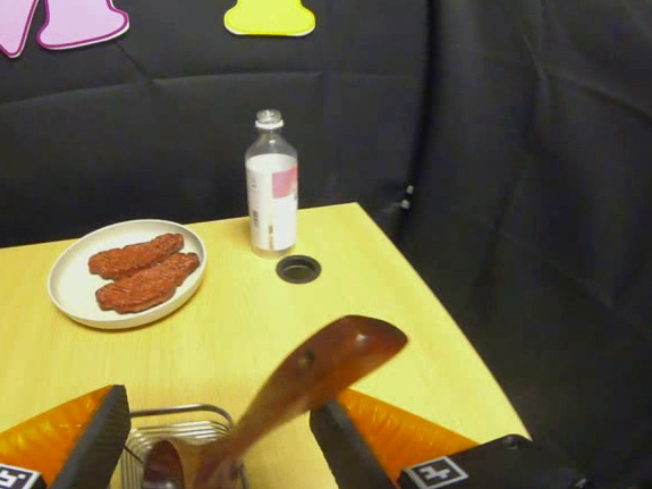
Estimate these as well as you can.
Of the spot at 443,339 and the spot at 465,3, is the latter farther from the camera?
yes

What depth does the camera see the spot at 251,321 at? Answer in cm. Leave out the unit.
36

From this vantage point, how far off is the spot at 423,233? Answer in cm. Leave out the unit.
87

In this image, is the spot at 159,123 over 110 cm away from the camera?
no

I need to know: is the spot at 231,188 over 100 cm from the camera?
no

